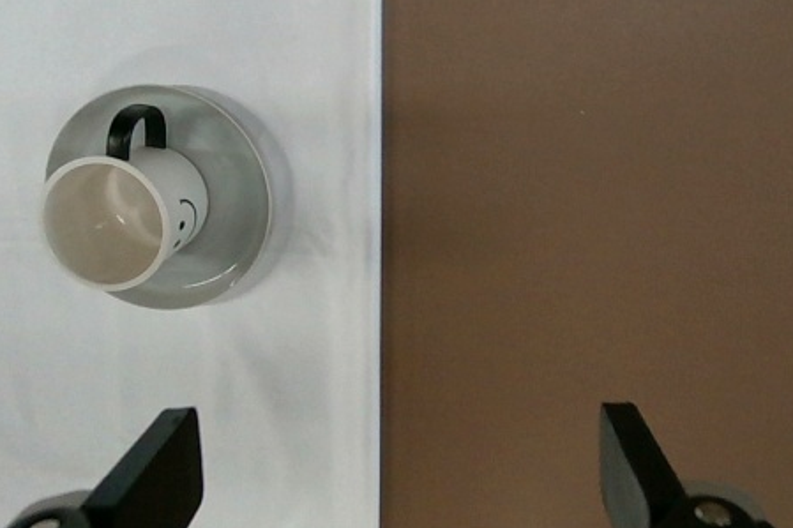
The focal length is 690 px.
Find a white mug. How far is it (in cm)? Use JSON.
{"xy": [120, 209], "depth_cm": 56.3}
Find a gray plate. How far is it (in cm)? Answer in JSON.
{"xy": [203, 131], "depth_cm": 54.2}
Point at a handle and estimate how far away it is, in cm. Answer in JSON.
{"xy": [129, 117], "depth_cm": 49.4}
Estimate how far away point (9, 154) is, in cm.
56.3
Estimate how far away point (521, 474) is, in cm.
58.9
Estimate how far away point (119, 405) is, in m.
0.600
